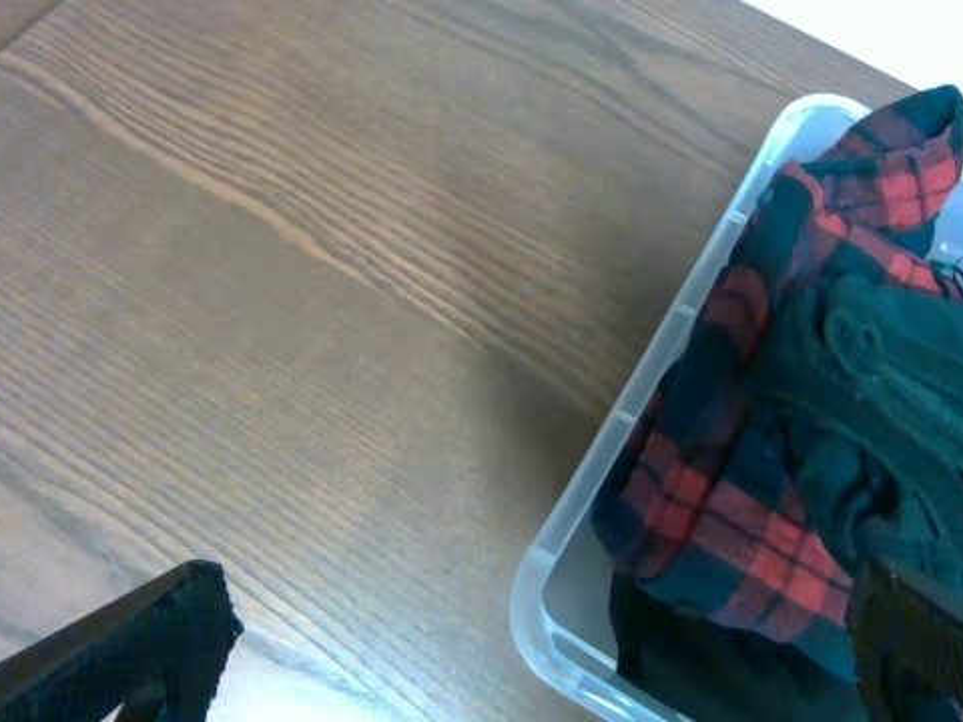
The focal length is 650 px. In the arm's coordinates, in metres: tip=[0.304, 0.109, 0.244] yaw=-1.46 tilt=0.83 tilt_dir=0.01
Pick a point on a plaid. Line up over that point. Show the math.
Plaid: at (701, 522)
Going straight down, the gripper lands at: (464, 607)
Offset right in the image ≈ 0.082 m
Offset up in the image ≈ 0.029 m
Image right, in the arm's axes = (cos(yaw), sin(yaw)) = (cos(-1.46), sin(-1.46)) = (0.111, -0.994)
Image up, in the arm's axes = (-sin(yaw), cos(yaw)) = (0.994, 0.111)
Move = offset right × image right + offset up × image up = 0.082 × (0.111, -0.994) + 0.029 × (0.994, 0.111) = (0.038, -0.078) m
Goal = tip + move = (0.304, 0.109) + (0.038, -0.078) = (0.342, 0.031) m
Length of the move = √(0.038² + (-0.078)²) = 0.087 m
Lined up already (within 0.02 m)? 0.087 ≥ 0.02, so no
